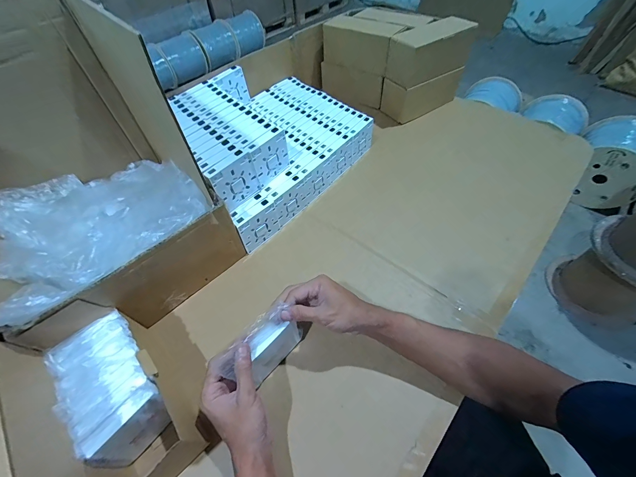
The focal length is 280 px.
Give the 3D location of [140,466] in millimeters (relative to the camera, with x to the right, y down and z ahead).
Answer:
(-236, 303, 375)

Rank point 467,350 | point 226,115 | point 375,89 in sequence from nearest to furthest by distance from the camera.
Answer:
point 467,350 → point 226,115 → point 375,89

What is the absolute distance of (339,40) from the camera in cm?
79.2

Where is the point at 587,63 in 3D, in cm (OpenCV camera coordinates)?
(168.5, -109.4, 176.0)

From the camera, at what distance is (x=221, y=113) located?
1.857 ft

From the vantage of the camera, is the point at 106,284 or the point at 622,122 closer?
the point at 106,284

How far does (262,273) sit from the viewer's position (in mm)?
545

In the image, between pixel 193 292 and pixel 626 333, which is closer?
pixel 193 292

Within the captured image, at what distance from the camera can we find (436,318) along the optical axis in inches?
18.88

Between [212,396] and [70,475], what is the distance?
0.14 m

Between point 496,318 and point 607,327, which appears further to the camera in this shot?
point 607,327

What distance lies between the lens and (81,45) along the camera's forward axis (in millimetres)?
453

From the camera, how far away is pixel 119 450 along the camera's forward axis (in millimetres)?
344

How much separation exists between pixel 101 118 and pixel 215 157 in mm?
246

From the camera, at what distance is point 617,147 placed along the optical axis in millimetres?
1253

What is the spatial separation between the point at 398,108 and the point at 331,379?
2.364ft

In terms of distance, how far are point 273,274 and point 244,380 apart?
0.23 m

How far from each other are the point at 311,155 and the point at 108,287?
0.44m

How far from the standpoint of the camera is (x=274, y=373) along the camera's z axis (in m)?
0.44

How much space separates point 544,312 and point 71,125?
5.405 feet

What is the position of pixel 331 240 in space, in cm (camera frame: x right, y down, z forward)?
(2.7, 0.4, 57.9)

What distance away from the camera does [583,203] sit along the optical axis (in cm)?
153.7

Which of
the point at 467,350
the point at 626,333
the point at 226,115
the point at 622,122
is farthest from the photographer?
the point at 622,122
